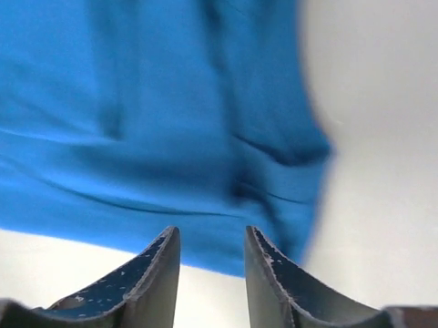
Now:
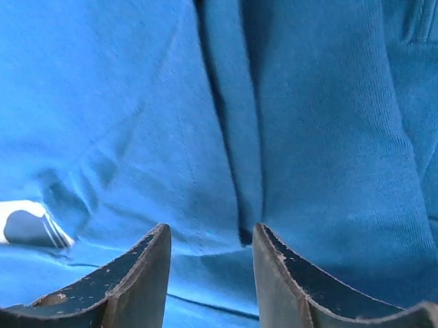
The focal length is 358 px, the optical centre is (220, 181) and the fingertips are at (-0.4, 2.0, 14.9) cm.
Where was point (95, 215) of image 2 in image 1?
[8, 106]
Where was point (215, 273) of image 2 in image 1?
[86, 162]
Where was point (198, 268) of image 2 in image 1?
[67, 154]
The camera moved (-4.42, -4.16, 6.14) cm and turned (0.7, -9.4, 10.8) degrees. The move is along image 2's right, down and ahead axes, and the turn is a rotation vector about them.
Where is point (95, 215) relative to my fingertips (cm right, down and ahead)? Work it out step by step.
In image 1: (8, 106)
Lens distortion: small
With the camera's turn undone = (8, 106) rotated by (-0.7, 9.4, -10.8) degrees = (72, 149)
Disparity in y = 149 − 215 = -66 px
Pixels from centre = 149 − 181 = -32 px
Depth = (focal length × move down − pixels from centre × move ahead) / disparity = (358 × (-4.16) − (-32) × 6.14) / (-66) = (-1489.28 − (-196.48)) / (-66) = -1292.8 / (-66) = 19.6 cm
Right of the camera = (x − centre x) × depth / focal length = (95 − 220) × 19.6 / 358 = -6.8 cm
Down from the camera = (y − centre y) × depth / focal length = (215 − 181) × 19.6 / 358 = 1.9 cm
From the fingertips = (right, down, depth) − fingertips = (-6.8, 1.9, 19.6) − (-0.4, 2.0, 14.9) = (-6.4, -0.1, 4.7) cm
Would the fingertips close on that exact spot? no
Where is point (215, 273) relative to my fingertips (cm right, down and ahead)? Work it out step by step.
In image 1: (86, 162)
Lens distortion: small
With the camera's turn undone = (86, 162) rotated by (-0.7, 9.4, -10.8) degrees = (149, 186)
Disparity in y = 186 − 273 = -87 px
Pixels from centre = 186 − 181 = 5 px
Depth = (focal length × move down − pixels from centre × move ahead) / disparity = (358 × (-4.16) − 5 × 6.14) / (-87) = (-1489.28 − 30.7) / (-87) = -1519.98 / (-87) = 17.5 cm
Right of the camera = (x − centre x) × depth / focal length = (215 − 220) × 17.5 / 358 = -0.2 cm
Down from the camera = (y − centre y) × depth / focal length = (273 − 181) × 17.5 / 358 = 4.5 cm
From the fingertips = (right, down, depth) − fingertips = (-0.2, 4.5, 17.5) − (-0.4, 2.0, 14.9) = (0.2, 2.5, 2.6) cm
Would the fingertips close on that exact spot? no
